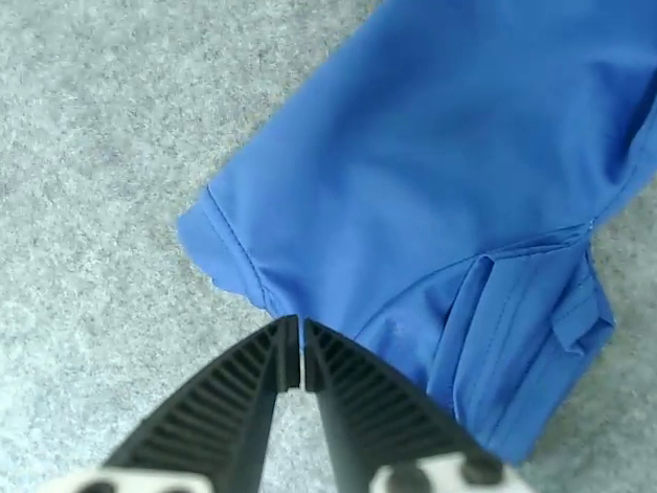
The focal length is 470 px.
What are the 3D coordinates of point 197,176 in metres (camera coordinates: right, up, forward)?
(-0.072, 0.038, 0.259)

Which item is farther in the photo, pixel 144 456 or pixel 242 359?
pixel 242 359

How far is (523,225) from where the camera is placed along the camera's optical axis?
0.720 feet

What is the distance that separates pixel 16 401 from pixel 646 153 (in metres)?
0.371

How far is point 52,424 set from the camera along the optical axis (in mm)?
289

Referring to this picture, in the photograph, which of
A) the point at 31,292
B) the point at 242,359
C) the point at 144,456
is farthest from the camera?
the point at 31,292

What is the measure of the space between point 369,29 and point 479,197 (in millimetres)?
93

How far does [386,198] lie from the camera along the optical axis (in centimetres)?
22.7

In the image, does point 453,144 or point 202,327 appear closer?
point 453,144

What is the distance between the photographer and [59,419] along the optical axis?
288mm

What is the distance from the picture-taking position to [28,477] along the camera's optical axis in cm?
29.6

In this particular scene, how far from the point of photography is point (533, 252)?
21.1 cm

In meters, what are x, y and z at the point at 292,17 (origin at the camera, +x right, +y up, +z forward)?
(-0.018, 0.117, 0.242)

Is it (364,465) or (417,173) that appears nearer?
(364,465)

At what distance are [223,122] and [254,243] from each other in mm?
75

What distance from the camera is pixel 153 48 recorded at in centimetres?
25.8

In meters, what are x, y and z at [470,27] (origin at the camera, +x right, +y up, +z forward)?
(0.066, 0.101, 0.220)

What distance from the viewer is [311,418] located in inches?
10.08

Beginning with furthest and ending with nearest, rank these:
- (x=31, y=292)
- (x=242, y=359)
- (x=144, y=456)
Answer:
(x=31, y=292) > (x=242, y=359) > (x=144, y=456)

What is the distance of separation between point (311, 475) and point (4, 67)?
0.294 m

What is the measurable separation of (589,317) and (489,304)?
46mm

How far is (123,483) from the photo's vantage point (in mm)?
73

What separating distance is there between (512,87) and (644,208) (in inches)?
3.25
